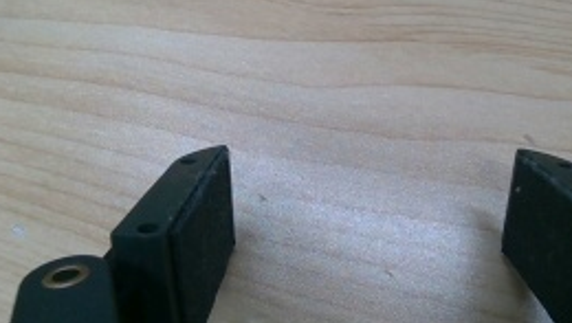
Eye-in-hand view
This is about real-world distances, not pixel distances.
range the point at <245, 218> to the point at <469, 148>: 2.3 inches
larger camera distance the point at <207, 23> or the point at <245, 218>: the point at <207, 23>
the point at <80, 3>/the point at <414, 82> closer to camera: the point at <414, 82>
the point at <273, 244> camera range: 4.2 inches
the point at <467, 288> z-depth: 3.9 inches
